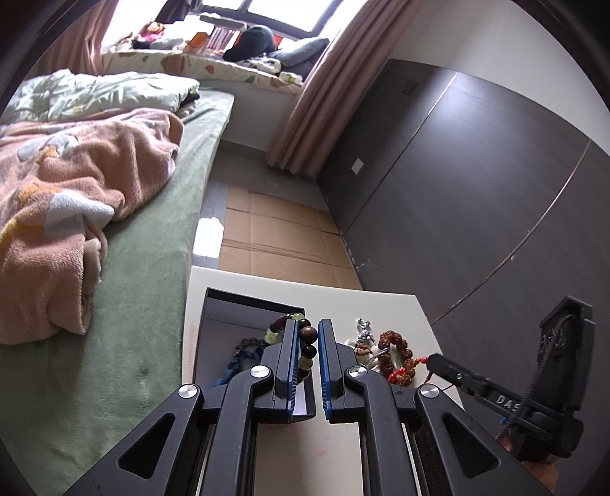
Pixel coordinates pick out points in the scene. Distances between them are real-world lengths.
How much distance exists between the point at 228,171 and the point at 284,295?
1.299 meters

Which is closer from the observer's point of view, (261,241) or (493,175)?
(493,175)

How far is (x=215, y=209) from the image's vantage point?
106.3 cm

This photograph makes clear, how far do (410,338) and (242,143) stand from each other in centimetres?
165.1

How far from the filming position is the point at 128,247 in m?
0.244

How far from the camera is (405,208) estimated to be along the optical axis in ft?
3.199

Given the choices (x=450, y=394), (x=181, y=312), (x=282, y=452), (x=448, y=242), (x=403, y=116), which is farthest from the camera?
(x=403, y=116)

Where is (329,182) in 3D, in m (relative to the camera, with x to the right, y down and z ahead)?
(0.162, -0.594, 1.616)

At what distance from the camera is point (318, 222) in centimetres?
139.5

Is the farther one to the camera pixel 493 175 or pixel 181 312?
pixel 493 175

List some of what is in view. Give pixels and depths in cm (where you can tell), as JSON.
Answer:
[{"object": "box", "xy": [213, 305], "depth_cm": 22.3}, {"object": "blue-grey strand", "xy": [244, 353]}, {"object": "bed", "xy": [153, 305], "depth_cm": 22.1}, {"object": "dark wall panel", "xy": [456, 183], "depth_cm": 73.6}, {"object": "white table", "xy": [396, 305], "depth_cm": 42.6}, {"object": "silver chain", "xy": [363, 328]}]

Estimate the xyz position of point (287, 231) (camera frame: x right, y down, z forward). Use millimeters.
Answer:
(-102, -173, 1195)

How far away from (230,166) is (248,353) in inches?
57.17

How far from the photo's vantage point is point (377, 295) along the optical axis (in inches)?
16.59

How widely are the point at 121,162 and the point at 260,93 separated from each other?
4.537 ft

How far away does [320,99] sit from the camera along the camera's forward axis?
3.979 feet

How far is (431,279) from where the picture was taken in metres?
0.805

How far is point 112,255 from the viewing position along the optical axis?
0.223 meters
